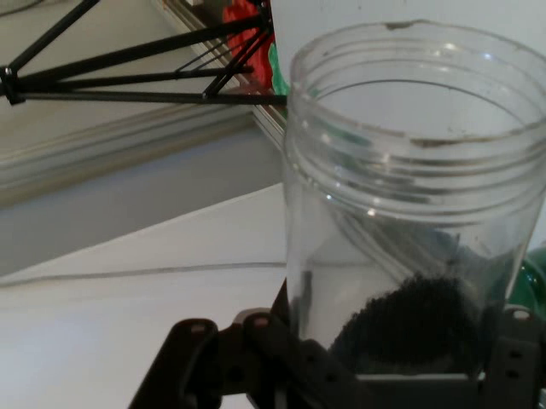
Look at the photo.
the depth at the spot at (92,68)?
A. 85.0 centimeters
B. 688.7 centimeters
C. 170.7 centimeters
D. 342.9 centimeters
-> A
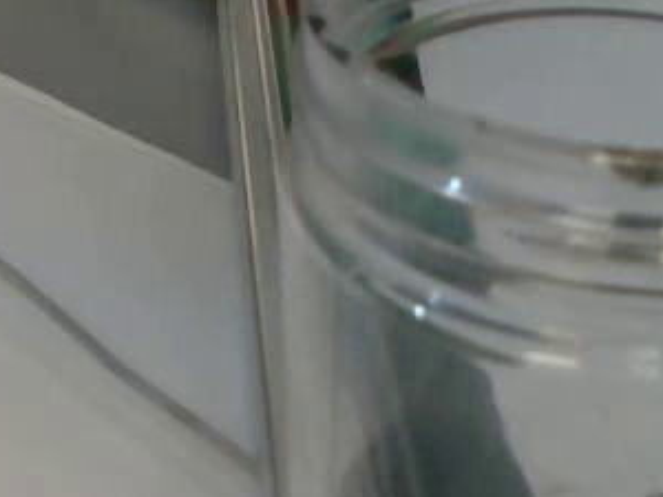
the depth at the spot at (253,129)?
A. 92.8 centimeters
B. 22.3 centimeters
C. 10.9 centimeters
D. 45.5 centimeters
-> A
